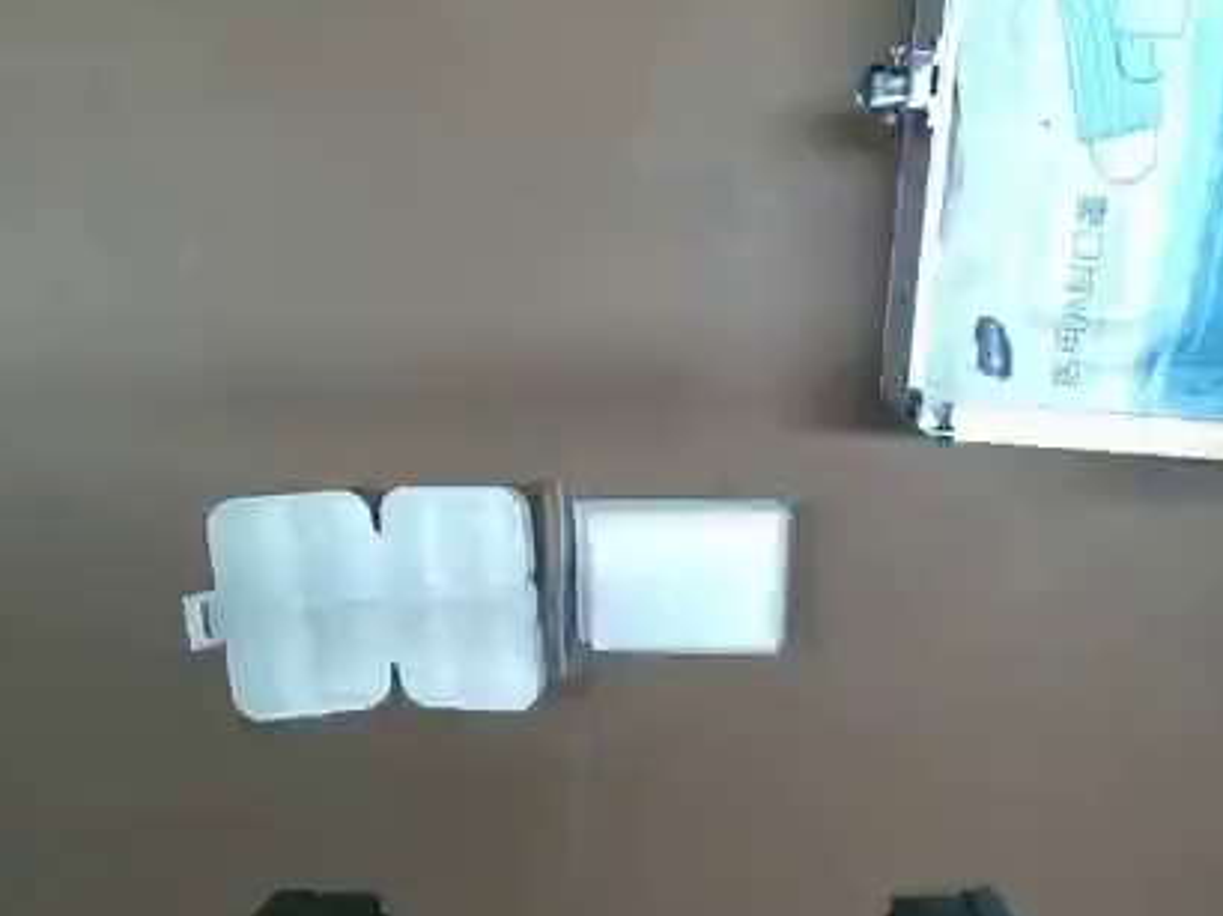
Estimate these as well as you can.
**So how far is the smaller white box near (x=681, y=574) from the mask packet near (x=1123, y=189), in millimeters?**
249 mm

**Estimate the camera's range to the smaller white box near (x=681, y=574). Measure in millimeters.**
540 mm

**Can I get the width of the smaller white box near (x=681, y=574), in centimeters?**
9.8 cm

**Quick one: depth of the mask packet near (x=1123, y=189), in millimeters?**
429 mm

